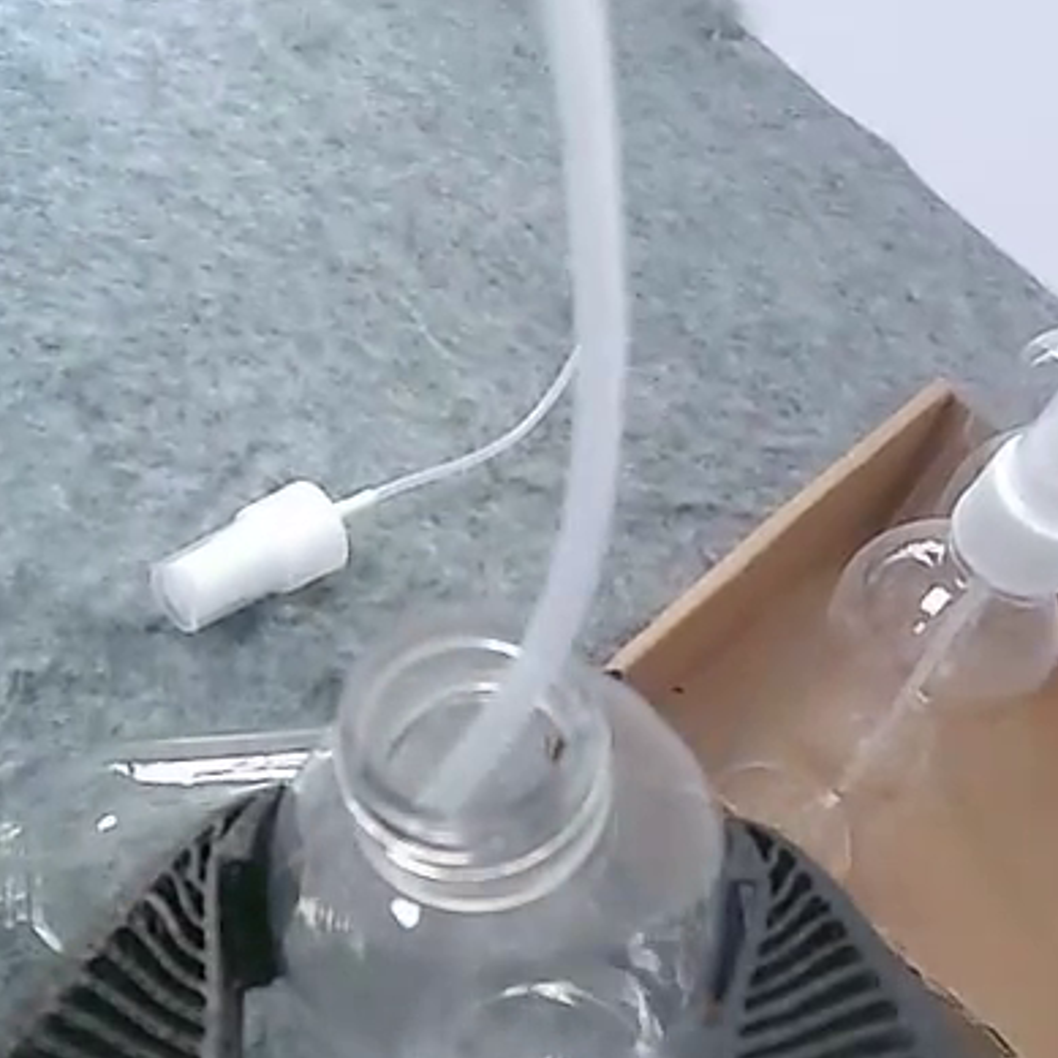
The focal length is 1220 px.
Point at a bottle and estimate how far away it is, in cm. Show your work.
Location: (496, 956)
Edge pixels: (274, 883), (701, 968)
Size in pixels = sqrt((701 - 274)^2 + (968 - 883)^2) = 435 px
Physical size ≈ 4.1 cm
Distance from the camera = focal length * physical size / size in pixels = 1220 * 4.1 / 435 = 11.5 cm
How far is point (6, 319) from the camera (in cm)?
32.4
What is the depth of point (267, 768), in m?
0.26
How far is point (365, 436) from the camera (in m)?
0.33
